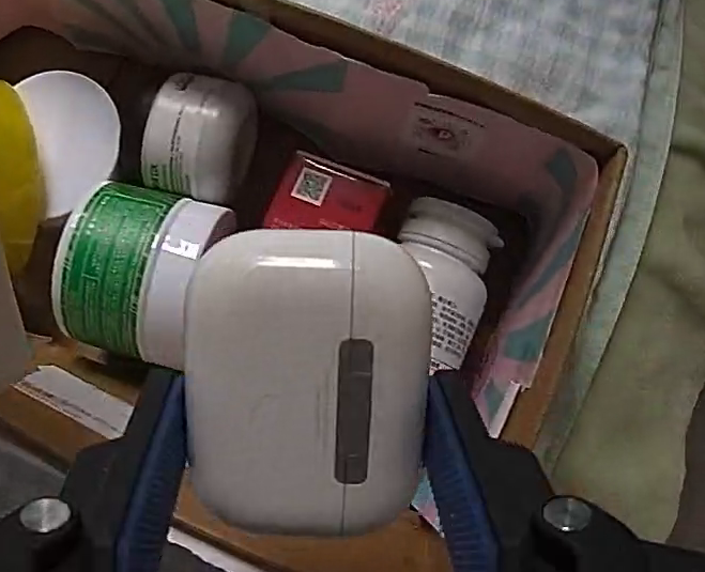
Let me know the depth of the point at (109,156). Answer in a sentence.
The photo places the point at (109,156) at a depth of 25.8 centimeters.
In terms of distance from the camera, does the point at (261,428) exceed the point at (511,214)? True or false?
false
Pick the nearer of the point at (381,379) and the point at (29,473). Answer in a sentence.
Of the point at (381,379) and the point at (29,473), the one in front from the camera's view is the point at (381,379).
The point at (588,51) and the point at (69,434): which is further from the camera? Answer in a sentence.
Of the point at (588,51) and the point at (69,434), the camera is farther from the point at (588,51).
